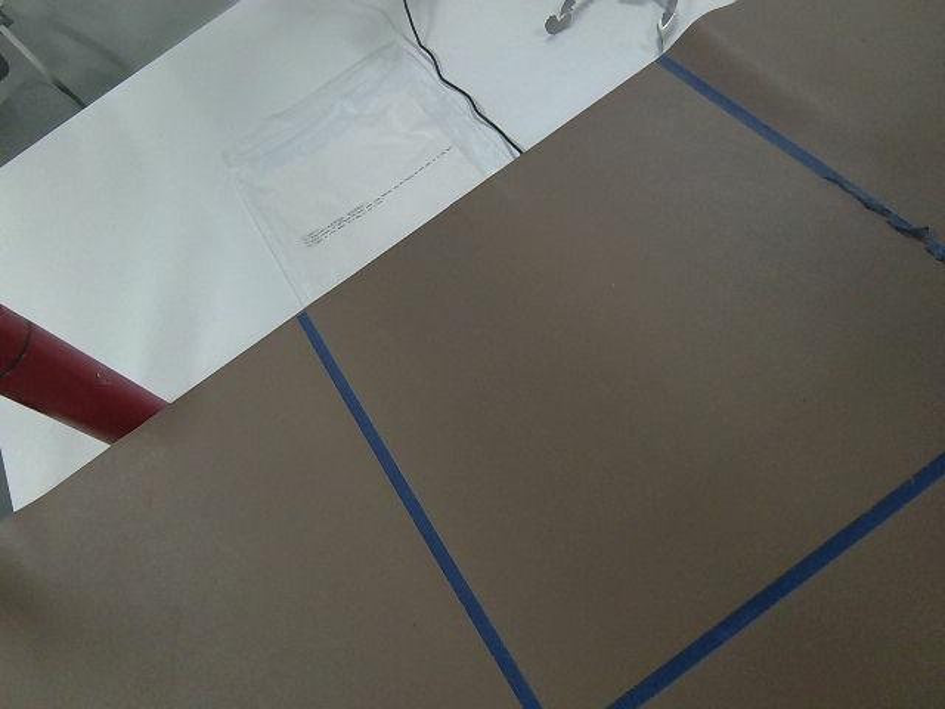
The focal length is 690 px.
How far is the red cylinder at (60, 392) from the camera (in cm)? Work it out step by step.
Real size ≈ 6.1 cm
Edges: (47, 415), (84, 353)
Size in the image = √((84 - 47)² + (415 - 353)²) = 72 px
Depth = focal length × real size / size in the image = 690 × 6.1 / 72 = 58.5 cm
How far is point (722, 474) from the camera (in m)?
0.447
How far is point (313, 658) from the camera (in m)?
0.467
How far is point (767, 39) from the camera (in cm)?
60.2
